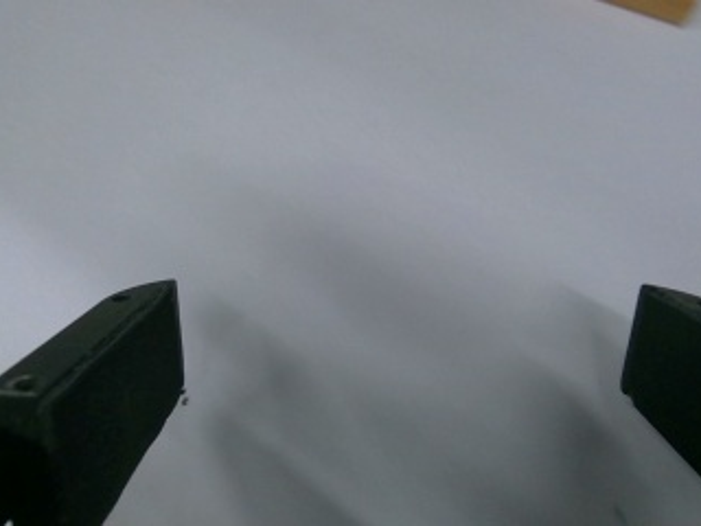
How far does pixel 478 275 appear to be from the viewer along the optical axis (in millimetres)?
147

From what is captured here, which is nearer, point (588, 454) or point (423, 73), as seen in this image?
point (588, 454)

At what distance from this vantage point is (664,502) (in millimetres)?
121

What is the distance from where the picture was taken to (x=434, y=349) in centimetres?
14.1

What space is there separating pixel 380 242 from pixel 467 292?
1.26 inches

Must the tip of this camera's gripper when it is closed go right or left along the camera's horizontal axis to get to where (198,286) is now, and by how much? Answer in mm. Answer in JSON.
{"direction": "left", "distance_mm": 59}

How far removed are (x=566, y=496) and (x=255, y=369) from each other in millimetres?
92

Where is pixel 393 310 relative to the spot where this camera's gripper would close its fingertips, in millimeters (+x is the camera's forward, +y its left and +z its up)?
(35, -4, -6)

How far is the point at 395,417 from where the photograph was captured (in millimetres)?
134

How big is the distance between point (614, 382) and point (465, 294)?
0.156ft

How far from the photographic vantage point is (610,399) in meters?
0.131

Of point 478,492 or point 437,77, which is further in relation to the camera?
point 437,77

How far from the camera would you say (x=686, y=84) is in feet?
0.521

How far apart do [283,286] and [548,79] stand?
0.116 metres

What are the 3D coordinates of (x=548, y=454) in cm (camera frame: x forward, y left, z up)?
(12.7, -5.4, -5.2)

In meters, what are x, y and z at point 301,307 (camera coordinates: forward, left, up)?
(0.148, 0.015, -0.014)

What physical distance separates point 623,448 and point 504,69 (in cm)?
12.8

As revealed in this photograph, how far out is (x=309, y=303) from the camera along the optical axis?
0.148 m

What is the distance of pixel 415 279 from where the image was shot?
5.91 inches

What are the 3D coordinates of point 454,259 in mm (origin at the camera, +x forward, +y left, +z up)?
(149, -33, 1)

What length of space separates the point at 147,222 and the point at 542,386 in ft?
0.448

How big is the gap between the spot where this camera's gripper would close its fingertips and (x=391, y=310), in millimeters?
35

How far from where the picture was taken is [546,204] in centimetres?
15.2

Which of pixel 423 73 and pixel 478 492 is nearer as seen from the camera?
pixel 478 492

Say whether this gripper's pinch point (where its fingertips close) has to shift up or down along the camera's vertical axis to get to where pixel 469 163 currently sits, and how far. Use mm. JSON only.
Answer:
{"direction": "up", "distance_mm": 42}
